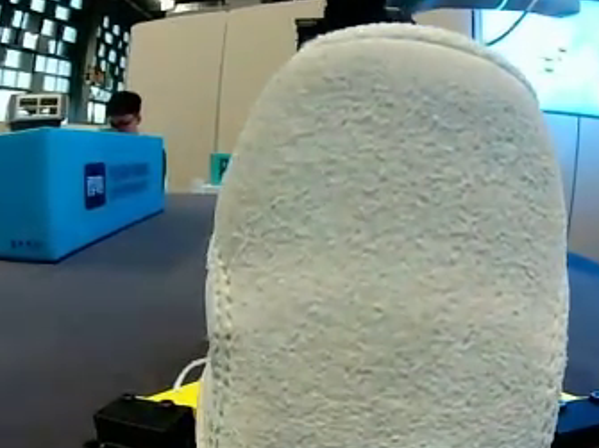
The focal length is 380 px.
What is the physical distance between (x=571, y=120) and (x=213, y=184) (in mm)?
2248

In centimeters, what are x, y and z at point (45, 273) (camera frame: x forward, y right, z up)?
(31.3, -25.7, -4.6)

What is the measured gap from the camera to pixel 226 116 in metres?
2.397

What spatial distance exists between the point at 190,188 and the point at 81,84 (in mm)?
4101

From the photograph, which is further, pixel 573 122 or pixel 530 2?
pixel 573 122

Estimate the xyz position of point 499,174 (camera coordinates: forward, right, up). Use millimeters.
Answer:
(48, 28, 7)

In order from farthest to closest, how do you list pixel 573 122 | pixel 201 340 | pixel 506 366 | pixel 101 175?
pixel 573 122, pixel 101 175, pixel 201 340, pixel 506 366

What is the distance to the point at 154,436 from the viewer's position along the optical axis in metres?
0.064

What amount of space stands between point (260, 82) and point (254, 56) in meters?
0.191

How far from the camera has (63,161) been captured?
356 millimetres

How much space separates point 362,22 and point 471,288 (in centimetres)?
41.5

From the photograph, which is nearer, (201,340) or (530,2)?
(201,340)

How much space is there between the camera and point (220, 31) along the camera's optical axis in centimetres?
230.1

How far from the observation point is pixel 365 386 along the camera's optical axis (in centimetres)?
4.7

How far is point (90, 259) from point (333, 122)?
39.5 cm

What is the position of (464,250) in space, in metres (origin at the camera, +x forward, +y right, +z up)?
(0.048, 0.022, -0.004)

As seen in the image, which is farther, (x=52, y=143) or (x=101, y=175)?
(x=101, y=175)

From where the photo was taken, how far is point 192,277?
333 mm

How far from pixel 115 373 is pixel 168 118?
2.581 metres

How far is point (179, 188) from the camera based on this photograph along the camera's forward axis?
2.553 meters

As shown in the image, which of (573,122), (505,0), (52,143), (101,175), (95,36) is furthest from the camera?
(95,36)

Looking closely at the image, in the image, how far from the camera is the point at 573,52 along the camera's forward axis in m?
1.366

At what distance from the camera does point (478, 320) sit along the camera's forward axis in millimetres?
46
